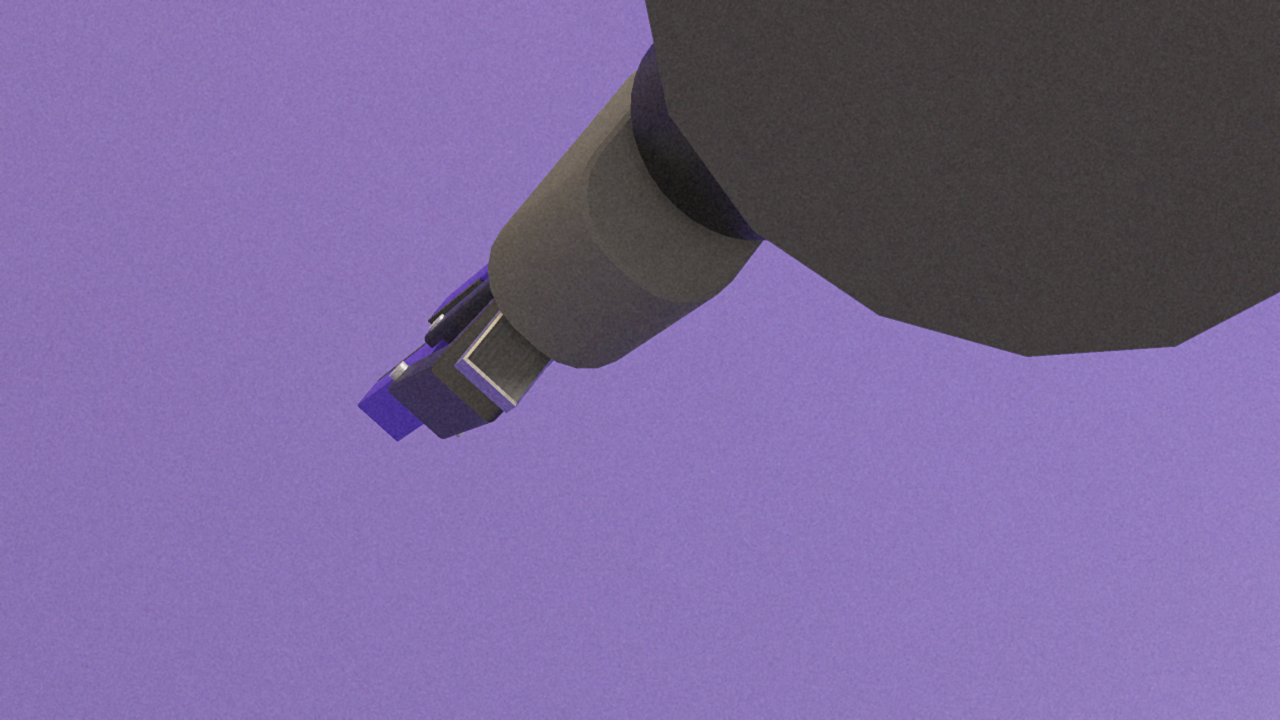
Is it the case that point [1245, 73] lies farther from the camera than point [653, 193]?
no
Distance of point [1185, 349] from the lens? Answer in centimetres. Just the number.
101.9
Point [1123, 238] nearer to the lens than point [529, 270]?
yes
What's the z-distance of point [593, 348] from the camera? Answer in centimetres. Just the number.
53.5
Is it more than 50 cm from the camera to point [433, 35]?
yes
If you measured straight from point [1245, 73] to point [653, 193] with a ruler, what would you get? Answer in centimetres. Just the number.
16.5
